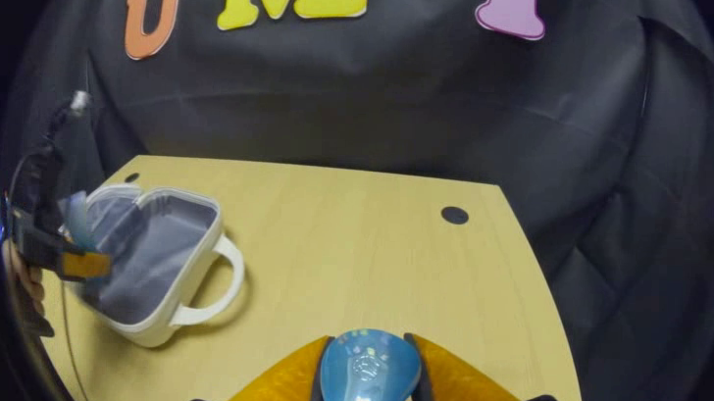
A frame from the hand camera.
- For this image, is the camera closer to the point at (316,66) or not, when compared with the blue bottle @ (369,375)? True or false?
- false
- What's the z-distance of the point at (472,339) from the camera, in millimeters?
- 327 mm
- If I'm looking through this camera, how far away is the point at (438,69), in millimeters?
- 515 mm
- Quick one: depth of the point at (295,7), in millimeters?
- 479 mm
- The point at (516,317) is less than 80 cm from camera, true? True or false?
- true
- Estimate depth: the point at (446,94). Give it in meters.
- 0.549 m
